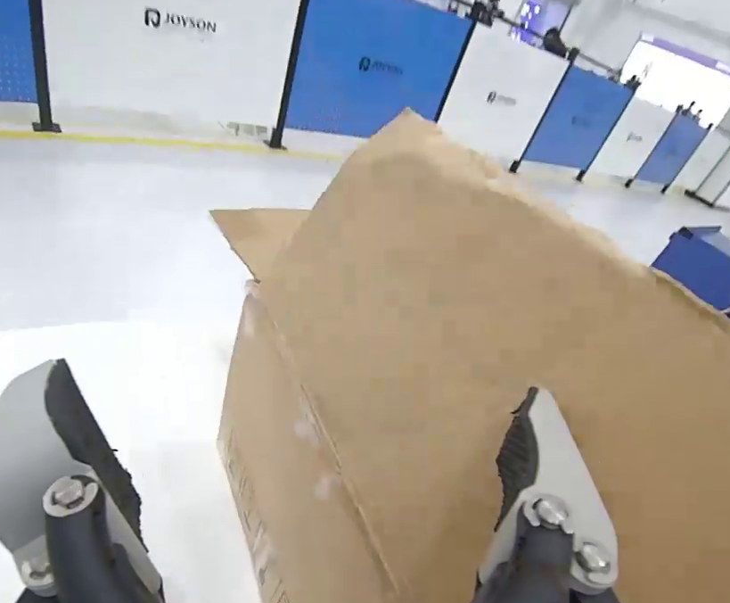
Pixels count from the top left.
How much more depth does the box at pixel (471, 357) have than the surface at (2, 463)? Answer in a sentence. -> Behind the surface at (2, 463), at a greater camera distance, sits the box at pixel (471, 357), by 0.078 m.
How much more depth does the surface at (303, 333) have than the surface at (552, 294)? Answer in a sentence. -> Behind the surface at (552, 294), at a greater camera distance, sits the surface at (303, 333), by 0.065 m.
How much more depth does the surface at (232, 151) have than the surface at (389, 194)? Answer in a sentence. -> Behind the surface at (389, 194), at a greater camera distance, sits the surface at (232, 151), by 2.659 m.
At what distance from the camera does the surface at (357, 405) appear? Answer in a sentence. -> The camera is separated from the surface at (357, 405) by 0.168 m.
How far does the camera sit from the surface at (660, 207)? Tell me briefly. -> The scene depth at the surface at (660, 207) is 5.735 m.
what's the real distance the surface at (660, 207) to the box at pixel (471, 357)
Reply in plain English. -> Straight-line distance, the surface at (660, 207) to the box at pixel (471, 357): 6.729 m.
